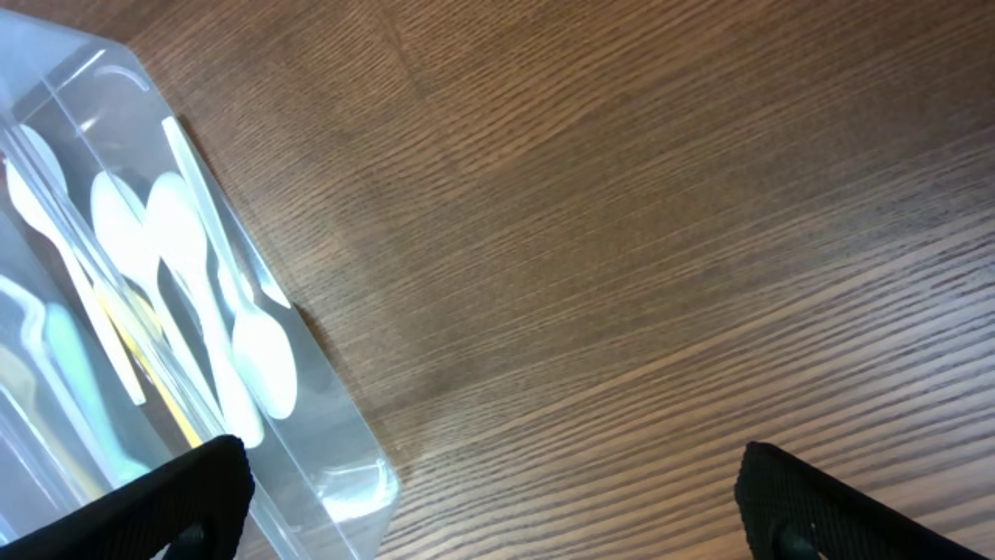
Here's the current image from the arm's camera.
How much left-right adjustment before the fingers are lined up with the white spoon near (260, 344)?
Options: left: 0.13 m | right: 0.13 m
left: 0.13 m
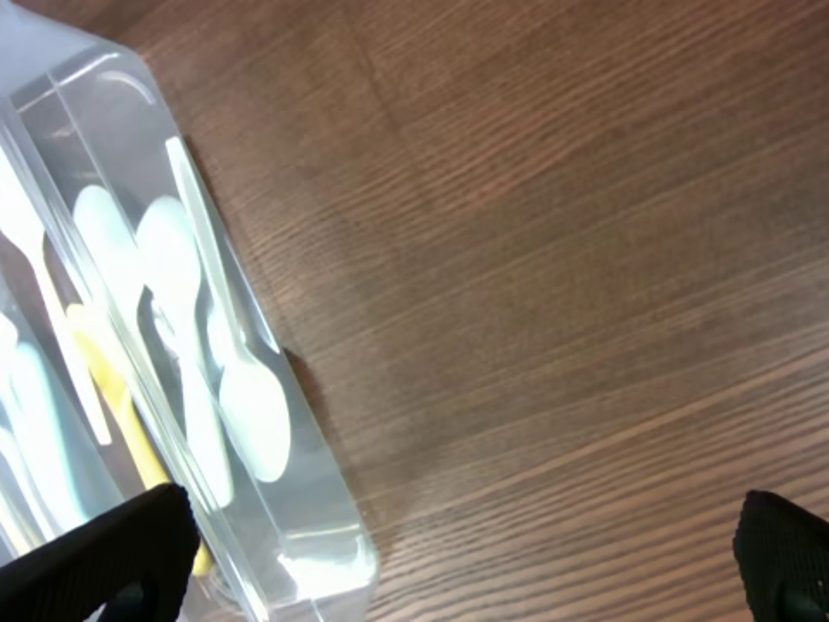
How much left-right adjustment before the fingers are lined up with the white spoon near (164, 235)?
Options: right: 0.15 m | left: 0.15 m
left: 0.15 m
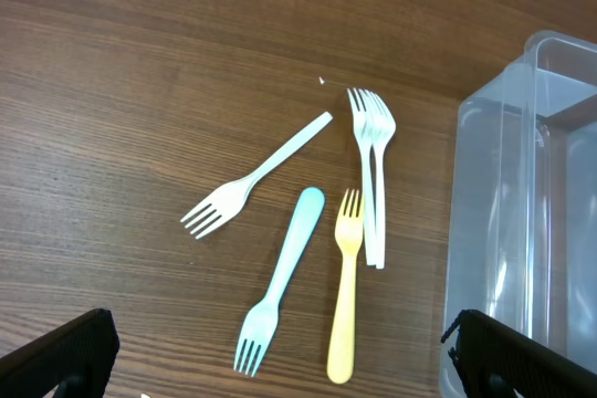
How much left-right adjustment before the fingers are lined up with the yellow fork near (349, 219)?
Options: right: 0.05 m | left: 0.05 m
right: 0.05 m
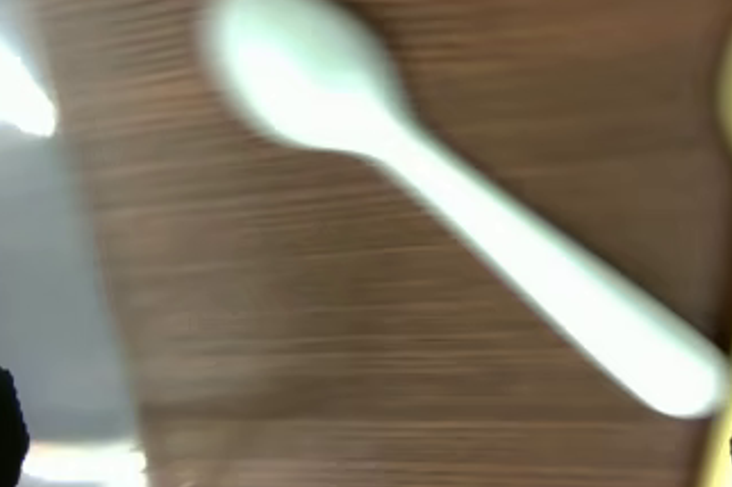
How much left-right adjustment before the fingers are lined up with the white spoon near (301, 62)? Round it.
Left: 0.02 m.
